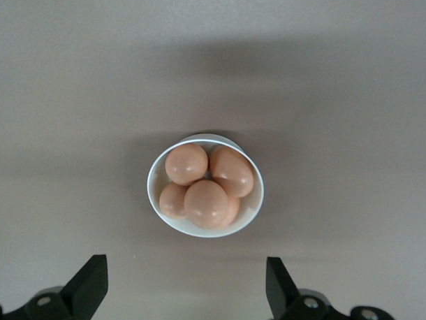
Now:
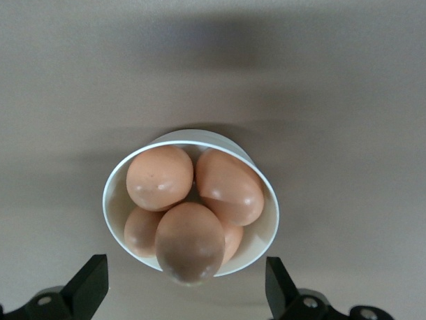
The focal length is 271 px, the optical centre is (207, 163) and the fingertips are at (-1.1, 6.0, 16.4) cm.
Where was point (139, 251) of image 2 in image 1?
[169, 213]
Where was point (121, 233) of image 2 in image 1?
[157, 202]
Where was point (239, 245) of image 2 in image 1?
[237, 214]
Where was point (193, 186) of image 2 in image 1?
[208, 170]
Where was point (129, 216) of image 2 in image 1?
[163, 190]
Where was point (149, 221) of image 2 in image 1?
[179, 192]
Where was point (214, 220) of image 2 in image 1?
[222, 190]
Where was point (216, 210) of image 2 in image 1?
[223, 185]
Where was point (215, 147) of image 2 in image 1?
[223, 143]
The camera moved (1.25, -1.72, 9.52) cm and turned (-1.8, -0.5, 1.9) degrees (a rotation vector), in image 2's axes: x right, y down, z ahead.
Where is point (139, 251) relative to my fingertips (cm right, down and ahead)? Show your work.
In image 1: (169, 213)
Lens distortion: small
With the camera's turn undone = (169, 213) rotated by (1.8, 0.5, -1.9) degrees = (173, 205)
Parallax in y = 205 − 251 = -46 px
Pixels from centre = 205 − 163 = 42 px
Depth = (focal length × move down − pixels from centre × move ahead) ÷ parallax = (271 × (-1.72) − 42 × 9.52) ÷ (-46) = (-466.12 − 399.84) ÷ (-46) = -865.96 ÷ (-46) = 18.8 cm
Right of the camera = (x − centre x) × depth ÷ focal length = (139 − 207) × 18.8 ÷ 271 = -4.7 cm
Down from the camera = (y − centre y) × depth ÷ focal length = (251 − 163) × 18.8 ÷ 271 = 6.1 cm
Offset = (right, down, depth) − fingertips = (-4.7, 6.1, 18.8) − (-1.1, 6.0, 16.4) = (-3.6, 0.1, 2.4) cm
Would the fingertips close on that exact spot? no
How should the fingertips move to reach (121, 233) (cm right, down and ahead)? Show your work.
In image 1: (157, 202)
Lens distortion: small
With the camera's turn undone = (157, 202) rotated by (1.8, 0.5, -1.9) degrees = (161, 195)
Parallax in x = 161 − 121 = 40 px
Pixels from centre = 161 − 207 = -46 px
Depth = (focal length × move right − pixels from centre × move ahead) ÷ parallax = (271 × 1.25 − (-46) × 9.52) ÷ 40 = (338.75 − (-437.92)) ÷ 40 = 776.67 ÷ 40 = 19.4 cm
Right of the camera = (x − centre x) × depth ÷ focal length = (121 − 207) × 19.4 ÷ 271 = -6.2 cm
Down from the camera = (y − centre y) × depth ÷ focal length = (233 − 163) × 19.4 ÷ 271 = 5.0 cm
Offset = (right, down, depth) − fingertips = (-6.2, 5.0, 19.4) − (-1.1, 6.0, 16.4) = (-5.1, -1.0, 3.0) cm
Would the fingertips close on that exact spot? no
